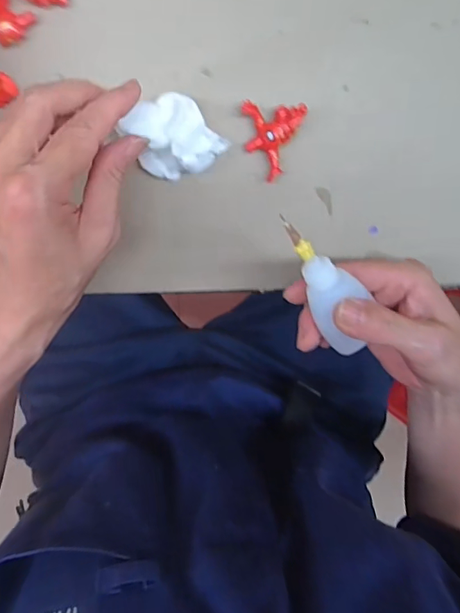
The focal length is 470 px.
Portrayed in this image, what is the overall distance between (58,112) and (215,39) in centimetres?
13.2

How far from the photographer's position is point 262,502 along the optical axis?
0.922ft

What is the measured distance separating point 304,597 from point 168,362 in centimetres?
27.5

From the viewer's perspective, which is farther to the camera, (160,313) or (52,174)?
(160,313)

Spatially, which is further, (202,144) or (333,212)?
(333,212)

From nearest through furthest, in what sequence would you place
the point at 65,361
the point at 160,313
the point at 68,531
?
the point at 68,531 < the point at 65,361 < the point at 160,313

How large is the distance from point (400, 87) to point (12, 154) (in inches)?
9.63

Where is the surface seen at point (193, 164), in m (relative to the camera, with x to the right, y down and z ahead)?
(-0.022, -0.086, 0.282)

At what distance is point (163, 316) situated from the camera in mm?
542

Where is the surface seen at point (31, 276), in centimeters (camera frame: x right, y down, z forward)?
(-9.3, -1.4, 22.0)

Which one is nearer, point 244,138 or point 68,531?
point 68,531

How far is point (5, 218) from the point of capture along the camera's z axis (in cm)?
20.4

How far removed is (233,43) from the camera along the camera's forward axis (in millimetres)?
294

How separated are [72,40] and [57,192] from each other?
14.6 centimetres

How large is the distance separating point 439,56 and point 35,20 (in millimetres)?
259

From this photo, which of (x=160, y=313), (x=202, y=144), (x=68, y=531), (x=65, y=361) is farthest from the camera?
(x=160, y=313)

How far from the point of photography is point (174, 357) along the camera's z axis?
1.550ft

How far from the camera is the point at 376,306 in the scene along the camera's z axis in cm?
25.4

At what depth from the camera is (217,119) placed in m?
0.300

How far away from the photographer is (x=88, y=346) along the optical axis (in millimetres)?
510

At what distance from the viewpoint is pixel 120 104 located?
0.721ft

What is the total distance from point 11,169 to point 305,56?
20.1 cm

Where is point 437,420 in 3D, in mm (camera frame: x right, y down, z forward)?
(139, 75, 323)
